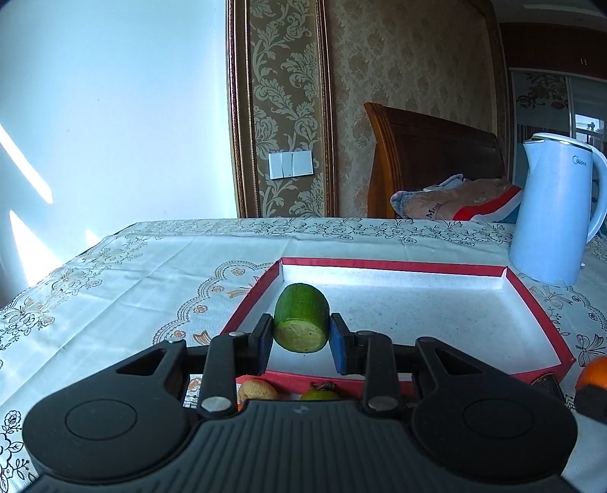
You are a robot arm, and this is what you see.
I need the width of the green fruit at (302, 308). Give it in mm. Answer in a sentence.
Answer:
Width-wise, the green fruit at (302, 308) comes in at 28 mm.
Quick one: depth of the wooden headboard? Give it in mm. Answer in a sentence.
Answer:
The wooden headboard lies at roughly 1281 mm from the camera.
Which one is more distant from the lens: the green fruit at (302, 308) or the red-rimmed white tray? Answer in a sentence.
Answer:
Between the green fruit at (302, 308) and the red-rimmed white tray, the one lying at greater depth is the red-rimmed white tray.
